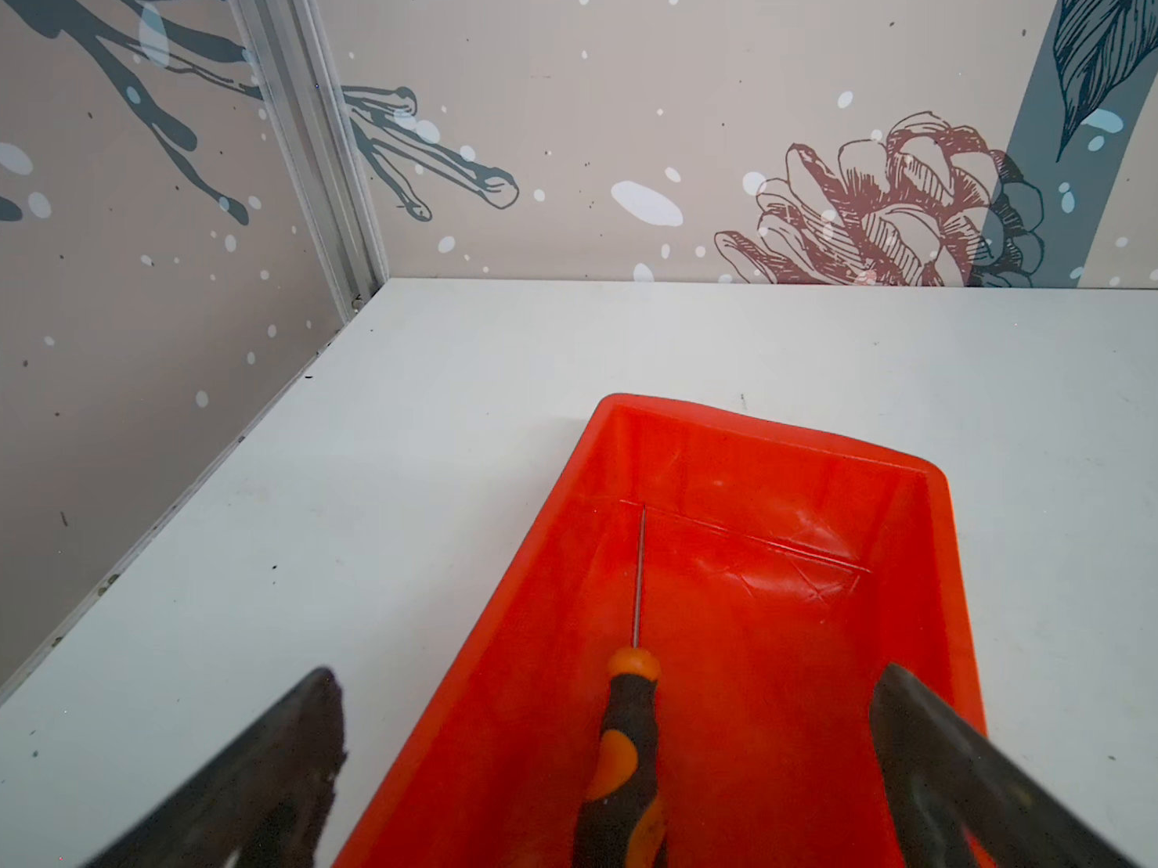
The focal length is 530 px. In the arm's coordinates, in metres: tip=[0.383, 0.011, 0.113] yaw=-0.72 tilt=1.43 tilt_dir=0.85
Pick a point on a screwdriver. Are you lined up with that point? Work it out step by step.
Screwdriver: at (622, 823)
Where the gripper would land if it went straight down: (606, 842)
Error right in the image: about 0.005 m
Error up in the image: about 0.004 m
Image right, in the arm's axes = (cos(yaw), sin(yaw)) = (cos(-0.72), sin(-0.72)) = (0.752, -0.659)
Image up, in the arm's axes = (-sin(yaw), cos(yaw)) = (0.659, 0.752)
Move = error right * image right + error up * image up = 0.005 * (0.752, -0.659) + 0.004 * (0.659, 0.752) = (0.006, 0.000) m
New position = tip + move = (0.383, 0.011) + (0.006, 0.000) = (0.389, 0.011) m
Distance to move = sqrt(0.006^2 + 0.000^2) = 0.006 m
Lined up (within 0.02 m)? 0.006 < 0.02, so yes
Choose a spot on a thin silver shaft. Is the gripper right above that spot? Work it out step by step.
Thin silver shaft: at (643, 507)
Where the gripper would land if it went straight down: (606, 842)
Error right in the image: about 0.020 m
Error up in the image: about 0.126 m
Image right, in the arm's axes = (cos(yaw), sin(yaw)) = (cos(-0.72), sin(-0.72)) = (0.752, -0.659)
Image up, in the arm's axes = (-sin(yaw), cos(yaw)) = (0.659, 0.752)
Move = error right * image right + error up * image up = 0.020 * (0.752, -0.659) + 0.126 * (0.659, 0.752) = (0.098, 0.082) m
New position = tip + move = (0.383, 0.011) + (0.098, 0.082) = (0.481, 0.093) m
Distance to move = sqrt(0.098^2 + 0.082^2) = 0.128 m
Lined up (within 0.02 m)? 0.128 >= 0.02, so no
